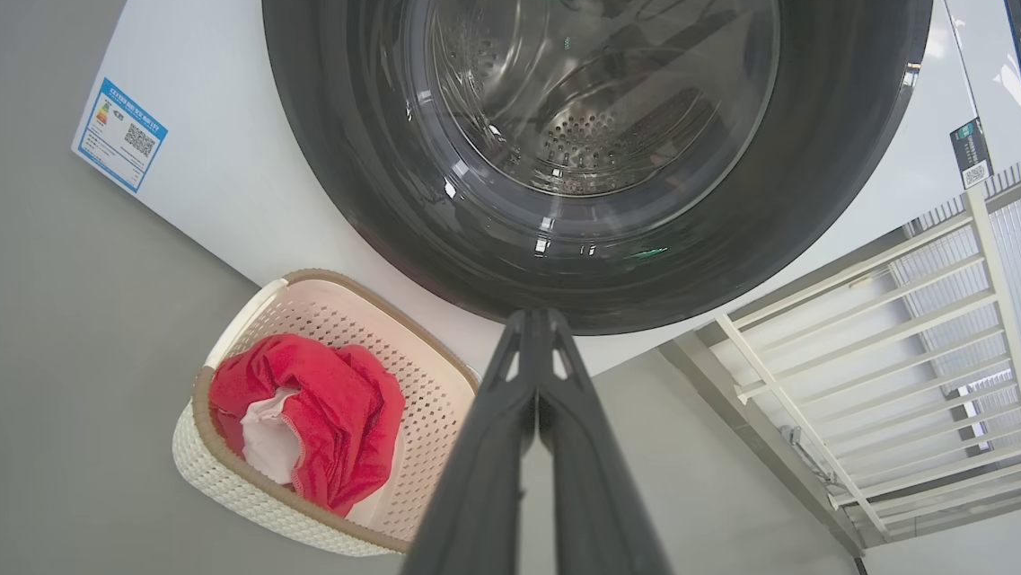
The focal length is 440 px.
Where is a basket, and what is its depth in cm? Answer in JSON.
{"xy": [313, 305], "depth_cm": 50.9}
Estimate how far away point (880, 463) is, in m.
2.199
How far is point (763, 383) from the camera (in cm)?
194.2
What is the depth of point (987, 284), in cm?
150.6
